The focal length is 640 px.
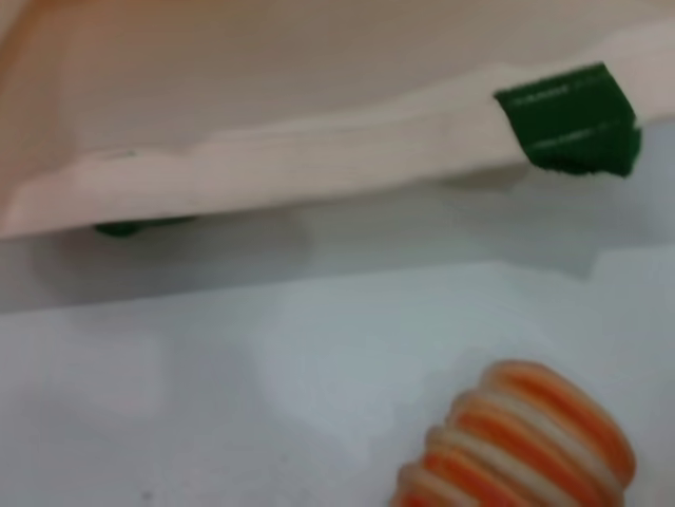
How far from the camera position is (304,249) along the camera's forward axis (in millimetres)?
238

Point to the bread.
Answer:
(523, 444)

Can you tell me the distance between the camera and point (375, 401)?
0.21 metres

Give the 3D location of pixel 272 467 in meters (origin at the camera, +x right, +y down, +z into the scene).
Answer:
(-0.023, 0.067, 0.203)

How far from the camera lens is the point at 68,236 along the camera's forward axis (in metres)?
0.23

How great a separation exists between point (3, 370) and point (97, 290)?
38 mm

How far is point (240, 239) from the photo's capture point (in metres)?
0.24

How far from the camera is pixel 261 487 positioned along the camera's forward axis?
200 mm

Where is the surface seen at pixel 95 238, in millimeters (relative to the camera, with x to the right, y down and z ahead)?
(-90, -6, 232)

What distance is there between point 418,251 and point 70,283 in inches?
4.92

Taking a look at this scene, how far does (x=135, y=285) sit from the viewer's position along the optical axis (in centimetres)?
22.5

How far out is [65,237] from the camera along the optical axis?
231 millimetres

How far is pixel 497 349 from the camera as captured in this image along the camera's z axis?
22.7 centimetres

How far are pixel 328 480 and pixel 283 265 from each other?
0.250 ft
